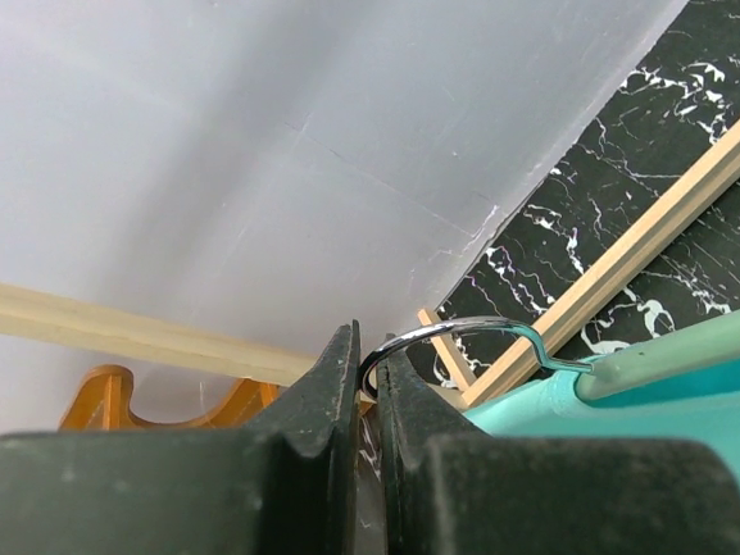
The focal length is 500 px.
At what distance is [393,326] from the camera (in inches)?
23.63

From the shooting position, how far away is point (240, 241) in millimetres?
475

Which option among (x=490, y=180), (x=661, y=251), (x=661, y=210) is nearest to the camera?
(x=661, y=210)

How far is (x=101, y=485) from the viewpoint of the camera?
0.104ft

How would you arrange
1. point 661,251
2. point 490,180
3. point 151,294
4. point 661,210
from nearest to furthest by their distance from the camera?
point 661,210
point 661,251
point 151,294
point 490,180

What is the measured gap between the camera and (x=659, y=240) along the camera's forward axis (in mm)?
391

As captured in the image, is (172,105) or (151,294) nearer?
(172,105)

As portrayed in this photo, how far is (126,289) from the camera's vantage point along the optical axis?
0.464 meters

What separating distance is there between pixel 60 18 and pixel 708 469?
418mm

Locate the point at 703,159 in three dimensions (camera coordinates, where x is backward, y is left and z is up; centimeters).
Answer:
(-35.6, -24.0, 8.5)

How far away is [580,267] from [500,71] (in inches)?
7.58

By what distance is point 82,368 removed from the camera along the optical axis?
0.487m

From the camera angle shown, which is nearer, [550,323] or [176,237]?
[550,323]

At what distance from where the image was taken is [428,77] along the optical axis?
0.438m

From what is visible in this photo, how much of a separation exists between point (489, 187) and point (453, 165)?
5.3cm

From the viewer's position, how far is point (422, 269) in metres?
0.564

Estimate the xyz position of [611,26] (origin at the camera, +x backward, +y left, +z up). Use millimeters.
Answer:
(-458, -223, 232)

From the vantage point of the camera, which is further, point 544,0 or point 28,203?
point 544,0

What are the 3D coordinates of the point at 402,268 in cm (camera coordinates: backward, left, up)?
(-55.4, -3.5, 1.0)

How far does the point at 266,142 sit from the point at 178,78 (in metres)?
0.083

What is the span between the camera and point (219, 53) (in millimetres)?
375

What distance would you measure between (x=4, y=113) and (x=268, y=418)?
1.269 feet

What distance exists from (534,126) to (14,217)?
1.528 feet
